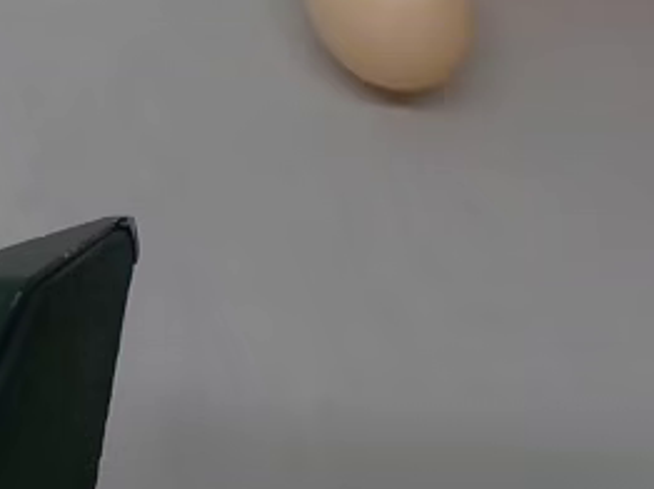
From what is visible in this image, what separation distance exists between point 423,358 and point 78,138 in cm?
9.8

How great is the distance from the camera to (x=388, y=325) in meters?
0.226

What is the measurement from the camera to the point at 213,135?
0.797ft

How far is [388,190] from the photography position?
242 mm

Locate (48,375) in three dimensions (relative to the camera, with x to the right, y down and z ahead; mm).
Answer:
(-21, 10, 76)

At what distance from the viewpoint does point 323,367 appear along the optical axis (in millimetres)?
219

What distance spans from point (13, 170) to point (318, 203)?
0.236 feet

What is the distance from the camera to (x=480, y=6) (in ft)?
0.896

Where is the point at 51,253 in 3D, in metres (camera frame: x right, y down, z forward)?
(-0.024, 0.001, 0.086)

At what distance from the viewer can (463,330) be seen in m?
0.227

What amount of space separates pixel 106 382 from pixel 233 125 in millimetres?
157

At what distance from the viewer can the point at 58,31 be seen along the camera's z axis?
252mm

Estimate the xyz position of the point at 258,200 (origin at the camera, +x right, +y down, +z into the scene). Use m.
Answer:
(-0.016, -0.011, 0.236)

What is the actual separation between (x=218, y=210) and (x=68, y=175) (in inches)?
1.43

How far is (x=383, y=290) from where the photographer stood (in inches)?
9.03

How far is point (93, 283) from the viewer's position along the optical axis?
89mm
